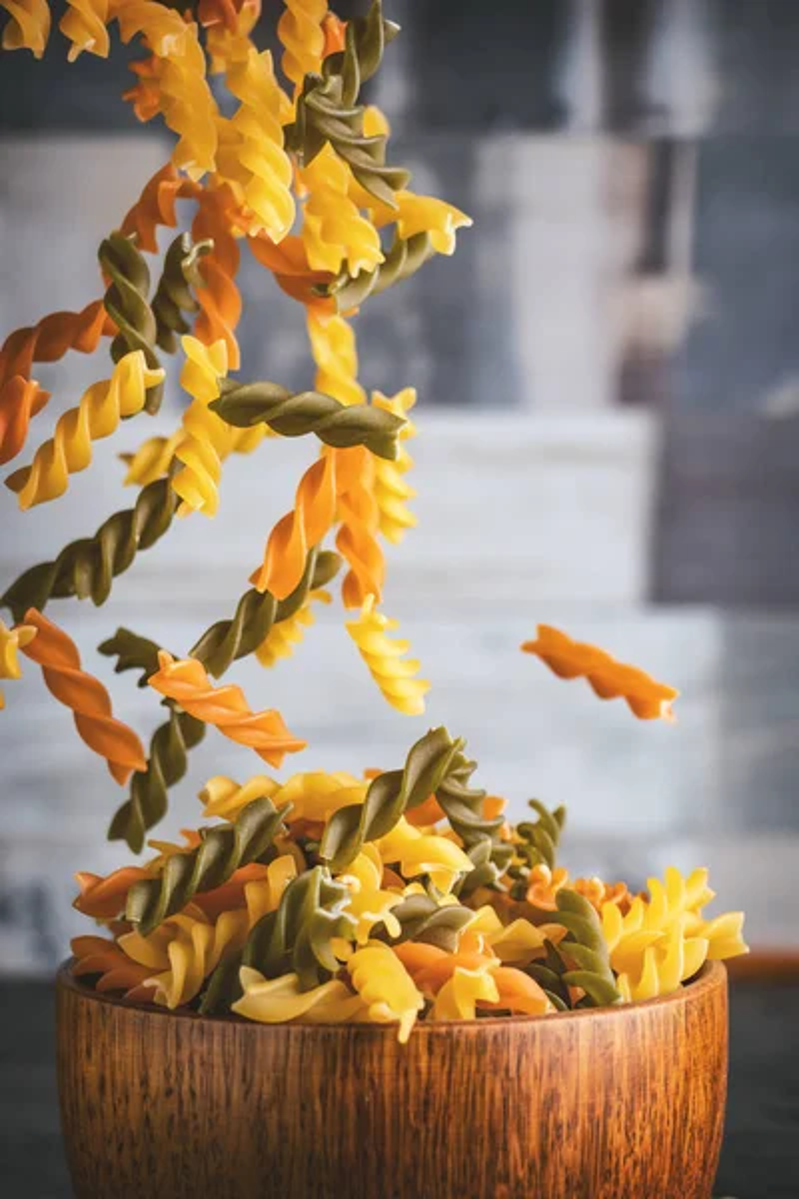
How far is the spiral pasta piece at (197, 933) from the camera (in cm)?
58.9
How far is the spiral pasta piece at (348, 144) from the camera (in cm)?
59.5
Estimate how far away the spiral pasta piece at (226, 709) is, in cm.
58.8
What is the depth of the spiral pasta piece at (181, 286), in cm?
62.4
